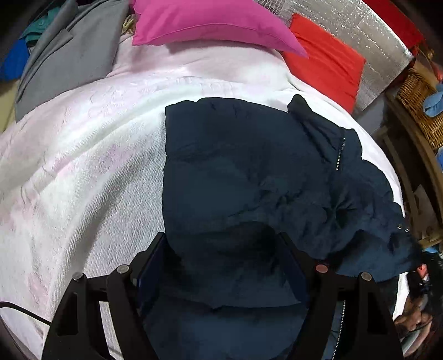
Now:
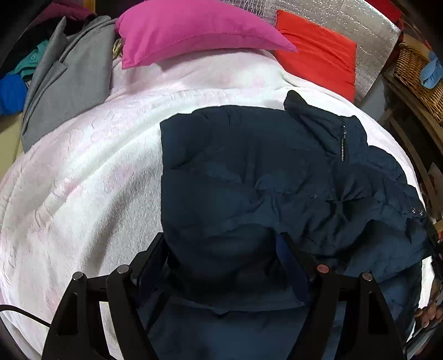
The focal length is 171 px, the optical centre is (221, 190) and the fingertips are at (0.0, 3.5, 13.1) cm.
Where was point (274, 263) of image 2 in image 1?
[271, 261]
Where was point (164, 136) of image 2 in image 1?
[170, 121]
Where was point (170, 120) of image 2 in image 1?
[177, 106]
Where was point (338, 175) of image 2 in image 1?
[334, 184]
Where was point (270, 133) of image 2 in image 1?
[274, 133]
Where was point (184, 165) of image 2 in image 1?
[190, 156]
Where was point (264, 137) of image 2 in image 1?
[268, 136]
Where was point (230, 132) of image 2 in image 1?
[239, 127]
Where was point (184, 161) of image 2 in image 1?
[190, 151]
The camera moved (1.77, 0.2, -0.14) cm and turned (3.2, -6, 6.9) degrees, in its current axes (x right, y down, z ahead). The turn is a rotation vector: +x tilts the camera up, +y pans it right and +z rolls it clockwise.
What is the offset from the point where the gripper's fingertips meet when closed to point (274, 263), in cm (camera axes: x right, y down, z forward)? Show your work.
Same point in image 1: (271, 261)
Lens distortion: significant, but it mostly cancels in the depth
Corrected for the turn = (271, 261) rotated by (-3.2, 6, -6.9) degrees = (302, 267)
Shift in x = 302 - 274 = 28 px
Pixels from centre = 302 - 221 = 81 px
Depth = (focal length · move right - pixels from centre · move ahead) / shift = (171 · 1.77 - 81 · (-0.14)) / 28 = (302.67 - (-11.34)) / 28 = 314.01 / 28 = 11.2 cm
Right of the camera ≈ 3.8 cm
Down from the camera ≈ 5.3 cm
Offset = (right, down, depth) - fingertips = (3.8, 5.3, 11.2) - (0.0, 3.5, 13.1) = (3.8, 1.8, -1.9) cm
Would closing now pinch that exact spot? maybe
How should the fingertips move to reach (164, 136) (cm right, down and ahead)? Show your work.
Same point in image 1: (170, 121)
Lens distortion: small
Corrected for the turn = (170, 121) rotated by (-3.2, 6, -6.9) degrees = (183, 139)
Shift in x = 183 - 164 = 19 px
Pixels from centre = 183 - 221 = -38 px
Depth = (focal length · move right - pixels from centre · move ahead) / shift = (171 · 1.77 - (-38) · (-0.14)) / 19 = (302.67 - 5.32) / 19 = 297.35 / 19 = 15.7 cm
Right of the camera ≈ -5.6 cm
Down from the camera ≈ -5.4 cm
Offset = (right, down, depth) - fingertips = (-5.6, -5.4, 15.7) - (0.0, 3.5, 13.1) = (-5.6, -8.9, 2.6) cm
Would closing now pinch that exact spot? no
